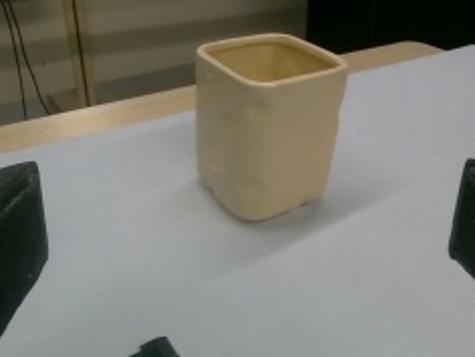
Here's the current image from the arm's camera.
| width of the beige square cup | 0.097 metres. |
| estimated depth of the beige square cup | 0.278 metres. |
